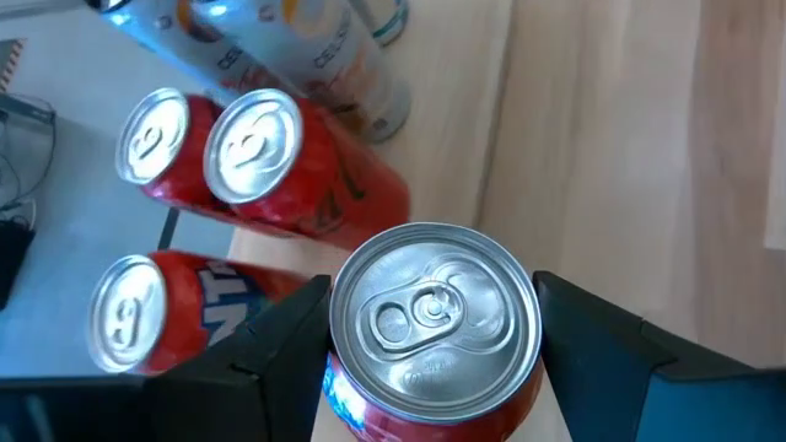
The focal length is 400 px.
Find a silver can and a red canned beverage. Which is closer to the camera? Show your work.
Silver can: at (303, 36), depth ≈ 18.8 cm
Red canned beverage: at (435, 370), depth ≈ 8.8 cm
Comparison: 8.8 < 18.8
Closer to the camera: red canned beverage
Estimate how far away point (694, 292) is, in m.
0.237
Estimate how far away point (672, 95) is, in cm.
26.7
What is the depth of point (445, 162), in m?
0.274
